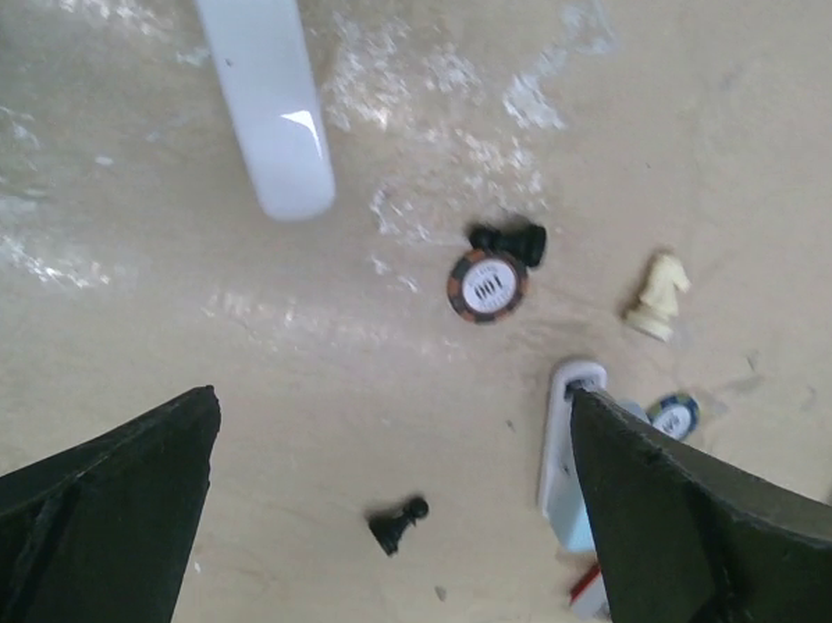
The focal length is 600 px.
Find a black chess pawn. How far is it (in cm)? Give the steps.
Location: (386, 524)
Endpoints: (378, 538), (427, 505)
Size in the image = √((427 − 378)² + (538 − 505)²) = 59 px
Actual size ≈ 3.1 cm
Distance from the camera = focal length × actual size / size in the image = 600 × 3.1 / 59 = 31.5 cm
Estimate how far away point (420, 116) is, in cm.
24.4
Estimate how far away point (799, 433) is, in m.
0.404
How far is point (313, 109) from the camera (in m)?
0.188
